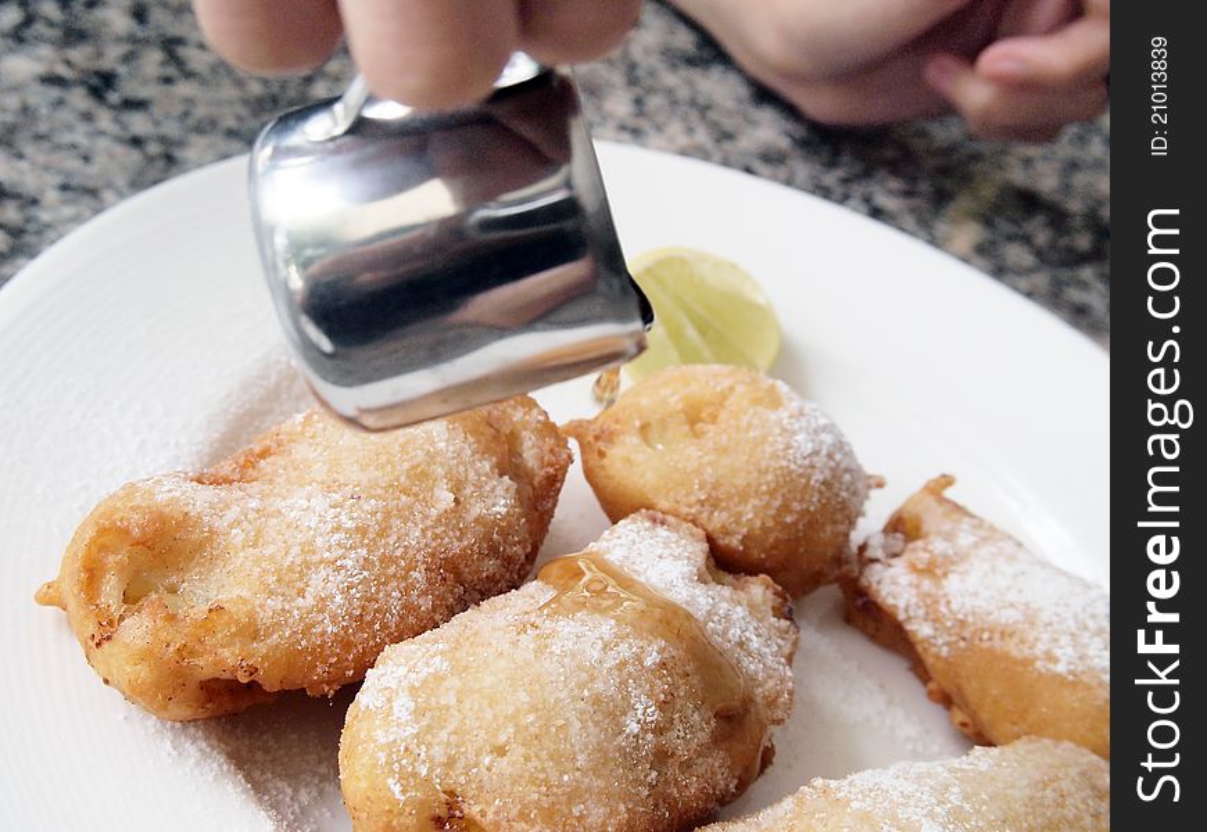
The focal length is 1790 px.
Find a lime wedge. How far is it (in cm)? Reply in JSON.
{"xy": [702, 314], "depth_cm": 33.0}
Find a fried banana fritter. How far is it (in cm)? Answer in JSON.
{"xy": [304, 556], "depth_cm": 25.6}
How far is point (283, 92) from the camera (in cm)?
38.7
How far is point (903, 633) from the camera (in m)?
0.294
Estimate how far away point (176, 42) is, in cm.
38.5
